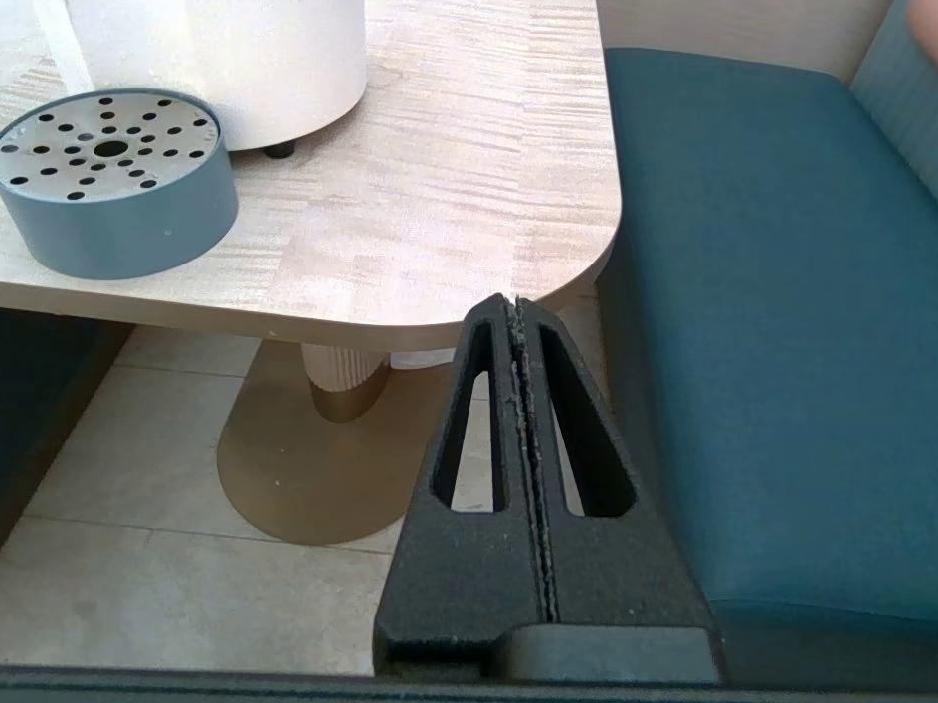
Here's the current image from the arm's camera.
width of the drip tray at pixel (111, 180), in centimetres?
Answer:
11.0 centimetres.
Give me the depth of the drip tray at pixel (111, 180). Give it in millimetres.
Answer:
315 millimetres.
